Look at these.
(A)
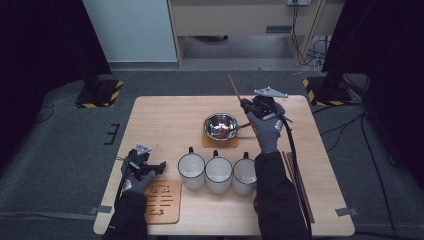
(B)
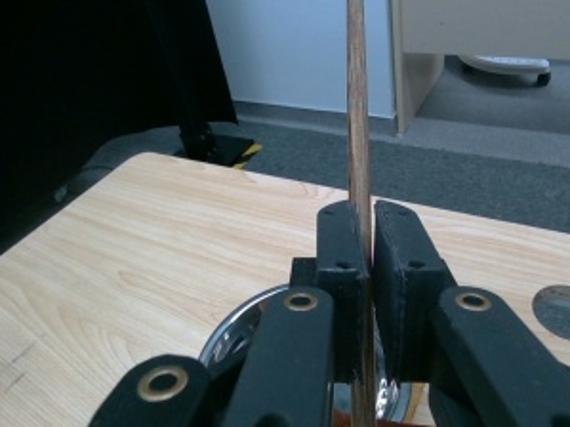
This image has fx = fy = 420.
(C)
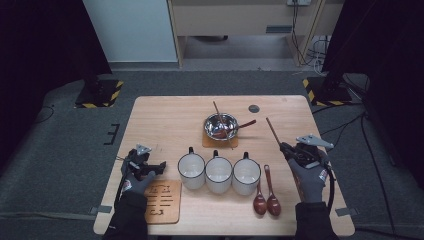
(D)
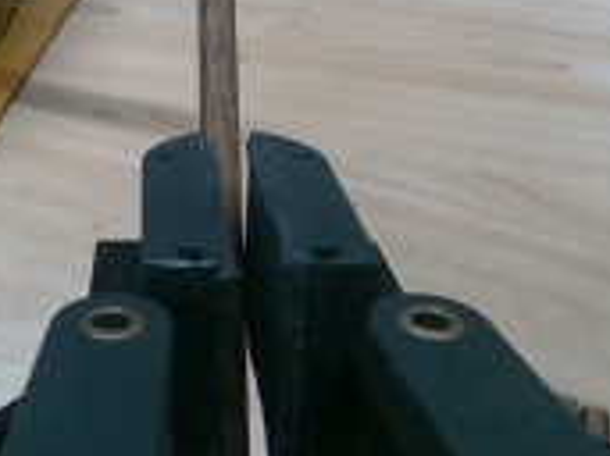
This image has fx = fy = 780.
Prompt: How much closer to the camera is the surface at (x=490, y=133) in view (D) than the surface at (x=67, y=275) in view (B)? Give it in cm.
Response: 16.5 centimetres.

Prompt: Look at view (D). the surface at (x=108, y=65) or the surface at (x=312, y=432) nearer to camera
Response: The surface at (x=312, y=432).

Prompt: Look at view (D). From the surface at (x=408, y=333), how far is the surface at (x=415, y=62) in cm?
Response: 24.1 centimetres.

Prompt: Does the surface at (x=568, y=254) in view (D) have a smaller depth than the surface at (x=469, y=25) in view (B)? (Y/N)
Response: Y.

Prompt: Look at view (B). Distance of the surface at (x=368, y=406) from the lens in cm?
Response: 8.1 centimetres.

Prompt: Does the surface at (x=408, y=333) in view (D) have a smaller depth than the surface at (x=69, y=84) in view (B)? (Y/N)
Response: Y.

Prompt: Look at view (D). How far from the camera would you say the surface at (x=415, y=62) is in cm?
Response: 30.0 centimetres.

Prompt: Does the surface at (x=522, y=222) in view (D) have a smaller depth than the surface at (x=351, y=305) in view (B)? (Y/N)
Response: N.

